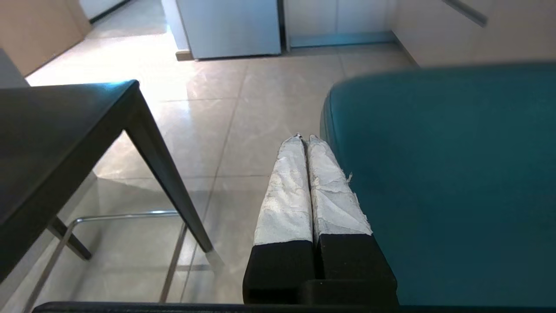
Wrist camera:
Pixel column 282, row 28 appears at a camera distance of 75 in.
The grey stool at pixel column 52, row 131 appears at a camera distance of 15 in.
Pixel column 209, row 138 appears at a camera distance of 52 in.
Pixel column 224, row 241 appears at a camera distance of 36 in.
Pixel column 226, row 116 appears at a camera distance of 57 in.
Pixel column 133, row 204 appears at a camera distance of 41 in.
